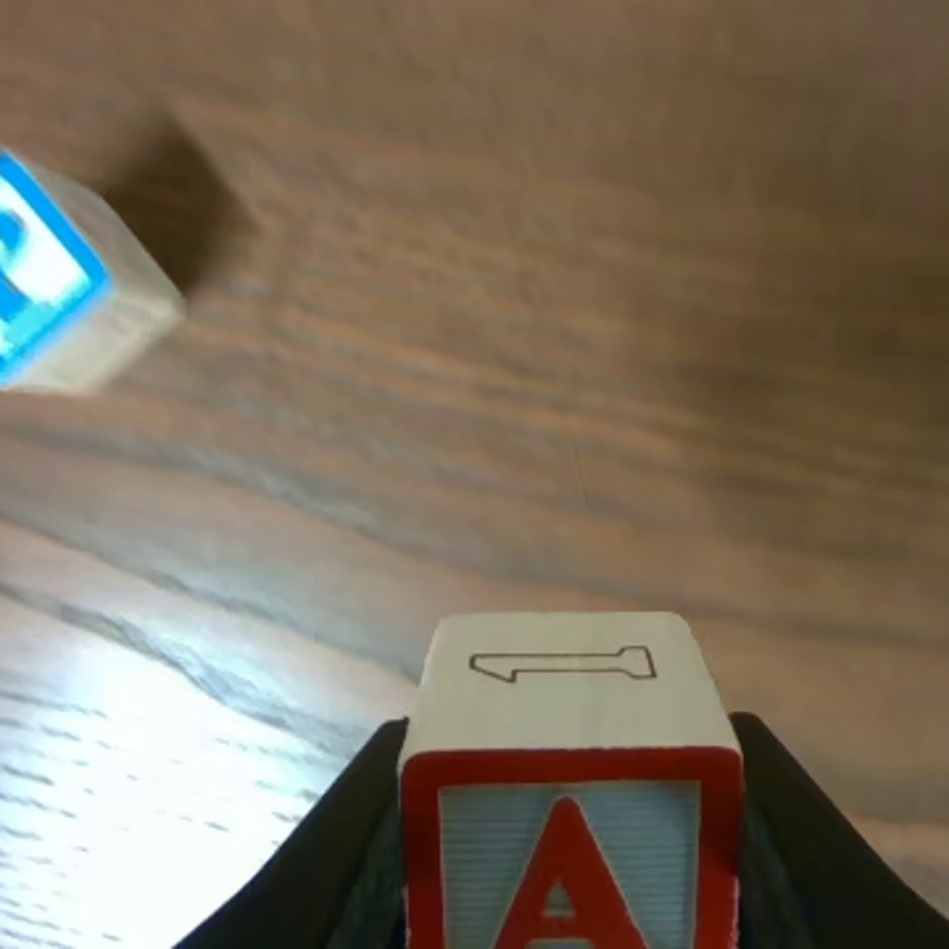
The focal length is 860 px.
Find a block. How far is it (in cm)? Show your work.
Pixel: (570, 763)
Endpoints: (402, 781), (742, 781)
Apparent size = 742 - 402 = 340 px
Actual size: about 2.9 cm
Distance = focal length * actual size / apparent size = 860 * 2.9 / 340 = 7.3 cm
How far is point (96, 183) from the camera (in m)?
0.174
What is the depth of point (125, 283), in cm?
15.0
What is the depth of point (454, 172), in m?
0.173
